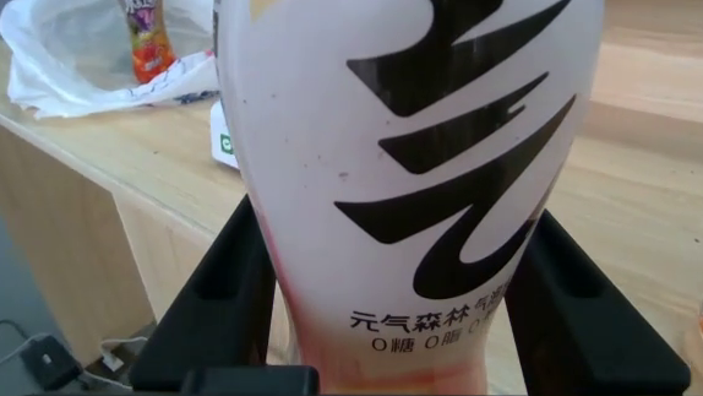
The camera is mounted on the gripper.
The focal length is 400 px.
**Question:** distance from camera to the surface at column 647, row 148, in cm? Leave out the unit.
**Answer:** 42.9

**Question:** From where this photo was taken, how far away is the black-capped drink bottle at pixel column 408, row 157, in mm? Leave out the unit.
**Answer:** 62

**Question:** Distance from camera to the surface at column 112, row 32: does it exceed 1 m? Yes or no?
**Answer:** no

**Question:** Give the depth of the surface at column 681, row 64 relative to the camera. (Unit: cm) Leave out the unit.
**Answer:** 46.9

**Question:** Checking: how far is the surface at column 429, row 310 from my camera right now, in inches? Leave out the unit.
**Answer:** 3.2

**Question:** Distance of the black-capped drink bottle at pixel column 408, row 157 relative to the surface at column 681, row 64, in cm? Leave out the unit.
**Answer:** 58.3

